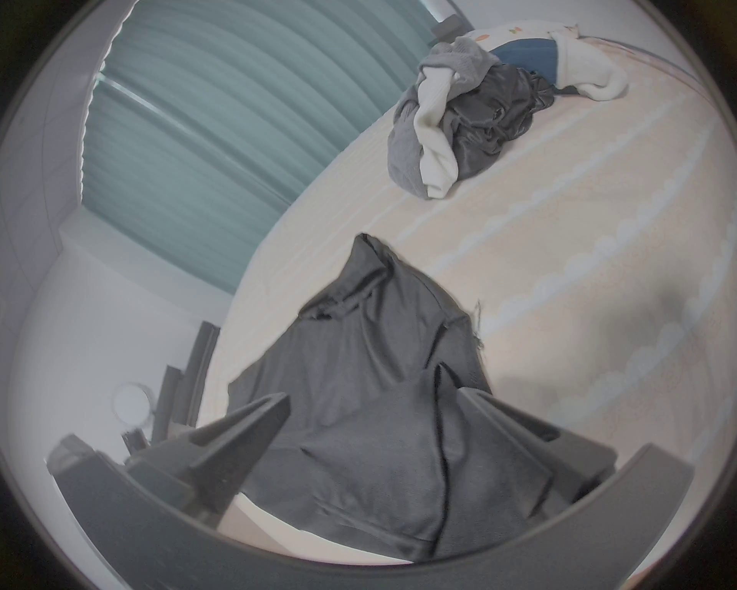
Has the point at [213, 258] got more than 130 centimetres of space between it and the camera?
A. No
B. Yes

B. Yes

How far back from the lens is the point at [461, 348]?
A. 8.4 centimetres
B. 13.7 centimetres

B. 13.7 centimetres

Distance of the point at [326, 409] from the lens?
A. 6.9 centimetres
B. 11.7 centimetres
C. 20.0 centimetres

C. 20.0 centimetres

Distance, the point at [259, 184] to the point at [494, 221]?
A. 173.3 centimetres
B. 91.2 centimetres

A. 173.3 centimetres

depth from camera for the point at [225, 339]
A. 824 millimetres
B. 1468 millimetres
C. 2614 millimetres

A. 824 millimetres

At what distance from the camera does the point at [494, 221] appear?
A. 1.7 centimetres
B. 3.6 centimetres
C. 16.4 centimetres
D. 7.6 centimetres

C. 16.4 centimetres

